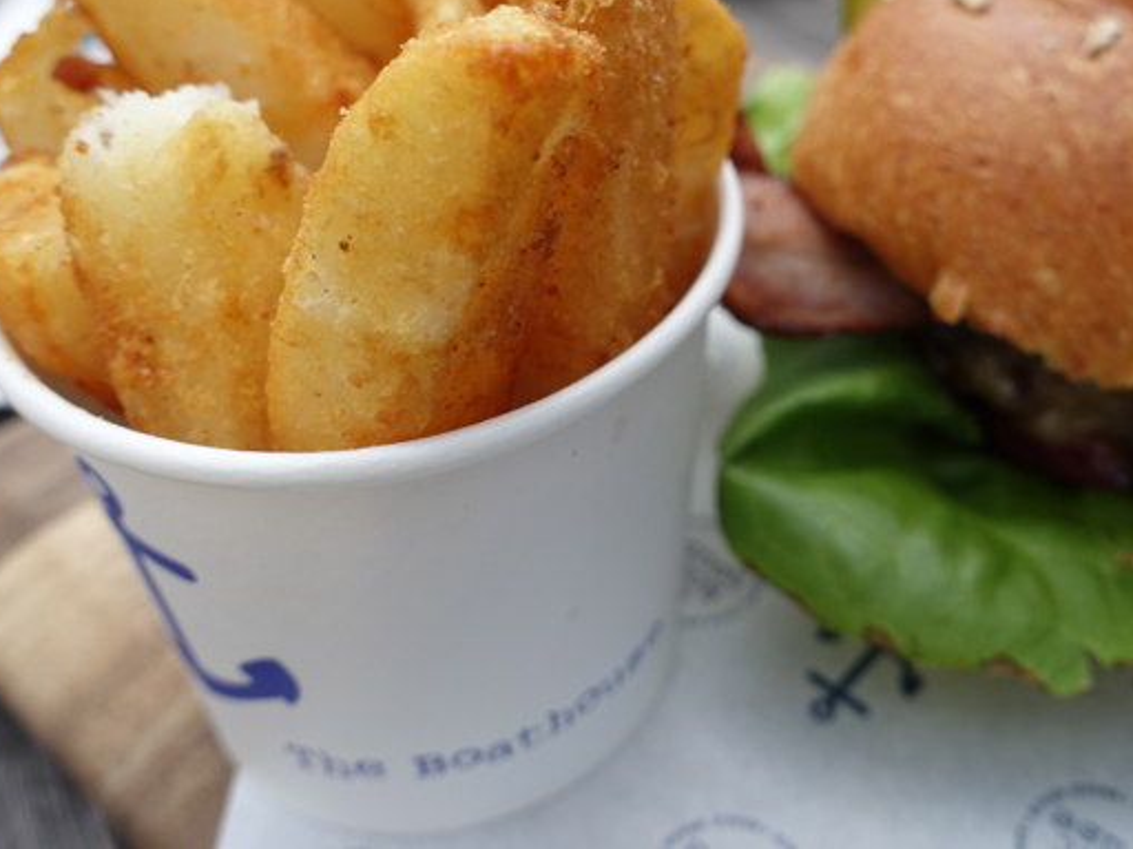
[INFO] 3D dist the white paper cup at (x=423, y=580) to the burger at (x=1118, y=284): 109 mm.
